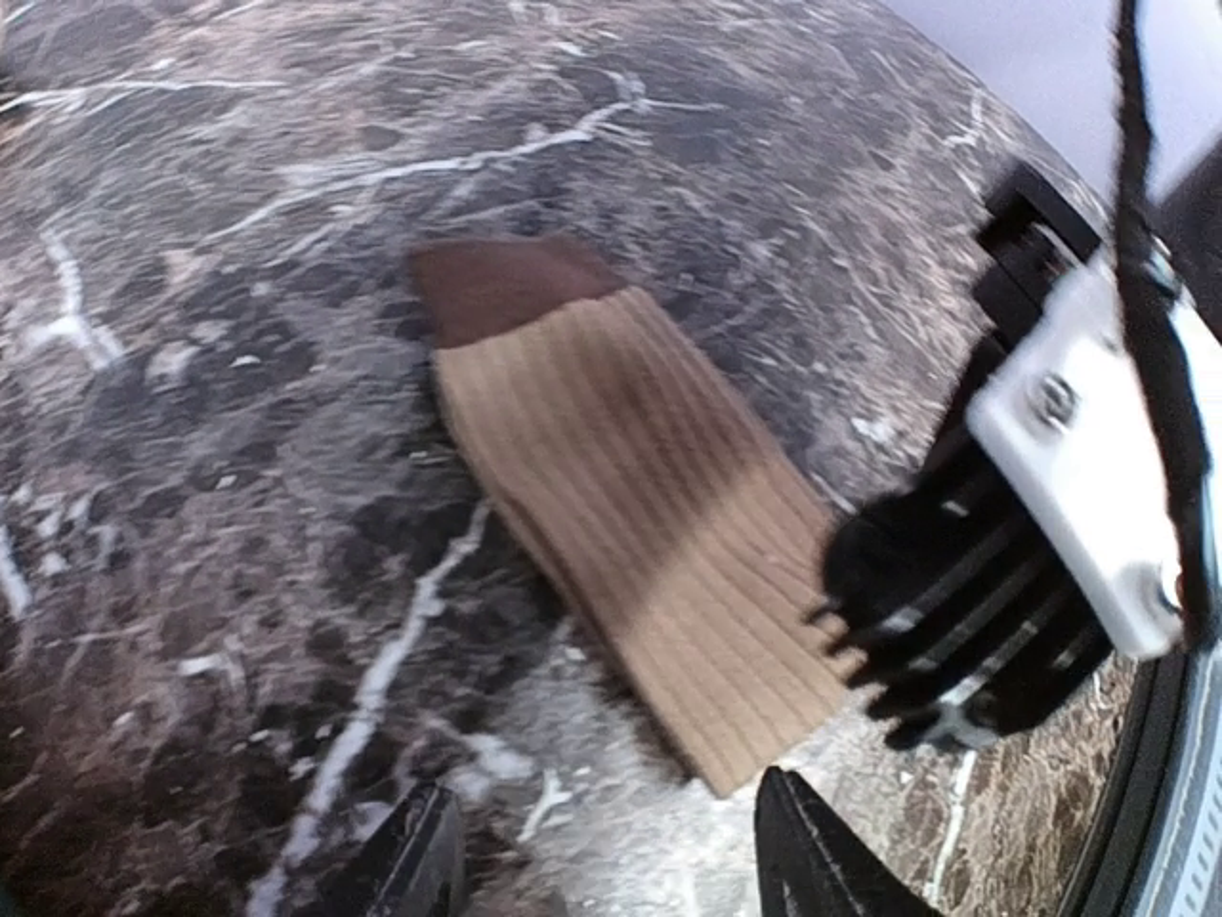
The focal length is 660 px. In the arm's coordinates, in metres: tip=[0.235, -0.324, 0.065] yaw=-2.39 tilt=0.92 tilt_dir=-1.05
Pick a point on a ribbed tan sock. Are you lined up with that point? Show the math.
Ribbed tan sock: at (617, 453)
Going straight down, the gripper lands at: (538, 791)
Offset right in the image ~ 0.018 m
Offset up in the image ~ 0.083 m
Image right, in the arm's axes = (cos(yaw), sin(yaw)) = (cos(-2.39), sin(-2.39)) = (-0.731, -0.683)
Image up, in the arm's axes = (-sin(yaw), cos(yaw)) = (0.683, -0.731)
Move = offset right * image right + offset up * image up = 0.018 * (-0.731, -0.683) + 0.083 * (0.683, -0.731) = (0.044, -0.073) m
Goal = tip + move = (0.235, -0.324) + (0.044, -0.073) = (0.279, -0.397) m
Distance to move = sqrt(0.044**2 + (-0.073)**2) = 0.085 m
Lined up (within 0.02 m)? 0.085 >= 0.02, so no
